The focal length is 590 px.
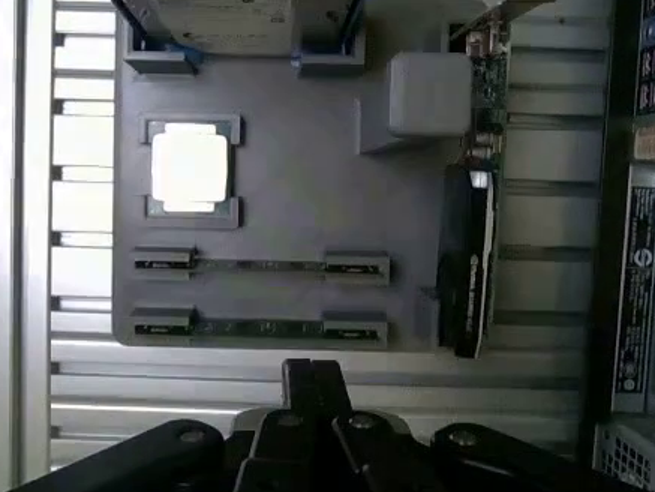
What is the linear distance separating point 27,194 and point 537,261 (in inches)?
12.30

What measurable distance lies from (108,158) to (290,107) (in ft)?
0.370

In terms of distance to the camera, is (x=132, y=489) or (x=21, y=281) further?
(x=21, y=281)

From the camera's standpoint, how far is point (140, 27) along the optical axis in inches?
11.27

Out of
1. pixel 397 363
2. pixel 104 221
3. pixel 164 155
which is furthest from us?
pixel 397 363

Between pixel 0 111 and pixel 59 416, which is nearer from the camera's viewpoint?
pixel 0 111

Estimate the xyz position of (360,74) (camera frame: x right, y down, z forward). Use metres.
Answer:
(0.019, -0.098, 0.335)

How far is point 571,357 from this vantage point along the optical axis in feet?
1.246

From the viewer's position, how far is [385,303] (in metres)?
0.355

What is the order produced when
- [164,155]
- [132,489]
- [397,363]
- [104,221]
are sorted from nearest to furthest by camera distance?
[132,489] < [164,155] < [104,221] < [397,363]

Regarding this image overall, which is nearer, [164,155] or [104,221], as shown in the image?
[164,155]

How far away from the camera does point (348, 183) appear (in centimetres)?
34.6

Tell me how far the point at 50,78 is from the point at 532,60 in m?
0.289

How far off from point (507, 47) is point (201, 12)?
0.137 meters

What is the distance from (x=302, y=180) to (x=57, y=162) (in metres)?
0.148

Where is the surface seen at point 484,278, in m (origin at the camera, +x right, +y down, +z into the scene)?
(0.072, 0.014, 0.282)

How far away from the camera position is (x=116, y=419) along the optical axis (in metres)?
0.359

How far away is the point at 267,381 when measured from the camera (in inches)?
14.32

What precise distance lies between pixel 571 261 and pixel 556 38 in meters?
0.134

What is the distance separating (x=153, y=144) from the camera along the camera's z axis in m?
0.321

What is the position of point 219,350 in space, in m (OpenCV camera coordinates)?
(-0.066, 0.063, 0.358)

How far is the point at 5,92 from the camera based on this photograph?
0.331 m

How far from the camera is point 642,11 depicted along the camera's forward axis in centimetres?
33.7
